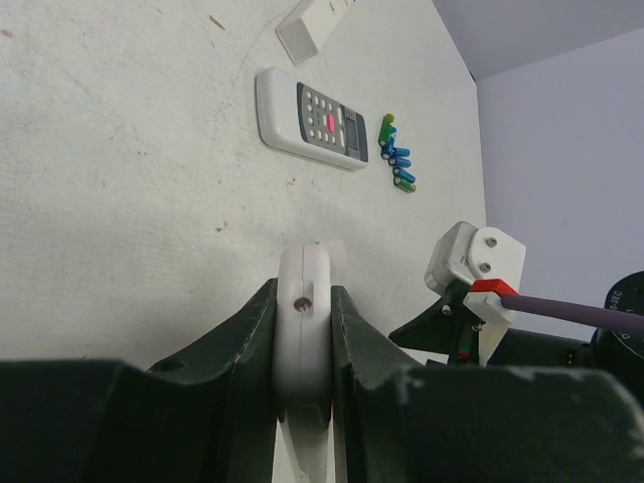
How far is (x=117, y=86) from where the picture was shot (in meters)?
0.19

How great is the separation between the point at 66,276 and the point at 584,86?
0.95 meters

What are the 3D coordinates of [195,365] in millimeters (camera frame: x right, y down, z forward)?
(-23, 22, 74)

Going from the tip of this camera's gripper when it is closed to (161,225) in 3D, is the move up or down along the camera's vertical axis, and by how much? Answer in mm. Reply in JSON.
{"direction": "up", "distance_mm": 27}

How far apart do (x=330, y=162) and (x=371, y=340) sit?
25.5 centimetres

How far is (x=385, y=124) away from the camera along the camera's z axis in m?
0.43

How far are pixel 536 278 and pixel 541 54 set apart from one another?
0.47 meters

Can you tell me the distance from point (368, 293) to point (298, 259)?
25.3cm

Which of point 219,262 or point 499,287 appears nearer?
point 499,287

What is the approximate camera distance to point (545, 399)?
0.03 metres

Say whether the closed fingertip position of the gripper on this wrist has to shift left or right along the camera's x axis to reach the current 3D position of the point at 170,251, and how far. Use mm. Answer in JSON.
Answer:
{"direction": "left", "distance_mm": 72}

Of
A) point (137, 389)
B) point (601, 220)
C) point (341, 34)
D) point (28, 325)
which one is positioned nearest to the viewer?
point (137, 389)

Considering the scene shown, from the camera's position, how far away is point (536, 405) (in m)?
0.03

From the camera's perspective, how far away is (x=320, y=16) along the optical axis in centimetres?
30.3

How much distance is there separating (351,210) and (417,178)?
186 mm

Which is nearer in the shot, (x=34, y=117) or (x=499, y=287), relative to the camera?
(x=34, y=117)

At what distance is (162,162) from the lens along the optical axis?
0.20 metres

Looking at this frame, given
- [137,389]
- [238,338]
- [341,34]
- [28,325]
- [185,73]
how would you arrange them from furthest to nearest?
[341,34] > [185,73] > [28,325] > [238,338] > [137,389]

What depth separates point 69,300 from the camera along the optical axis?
6.41 inches

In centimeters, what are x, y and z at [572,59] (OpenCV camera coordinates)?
(51.8, -38.3, 80.4)

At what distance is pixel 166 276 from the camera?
201 mm

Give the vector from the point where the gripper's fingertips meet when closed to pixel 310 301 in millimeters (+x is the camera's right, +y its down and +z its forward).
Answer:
(2, -1, -32)

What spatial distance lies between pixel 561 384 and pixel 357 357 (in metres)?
0.05

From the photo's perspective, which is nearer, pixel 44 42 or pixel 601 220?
pixel 44 42

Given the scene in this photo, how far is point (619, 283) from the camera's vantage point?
188 millimetres

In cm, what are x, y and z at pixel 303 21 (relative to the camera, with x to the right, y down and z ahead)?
(-1.2, -16.2, 28.4)

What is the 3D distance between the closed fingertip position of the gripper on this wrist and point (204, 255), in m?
0.10
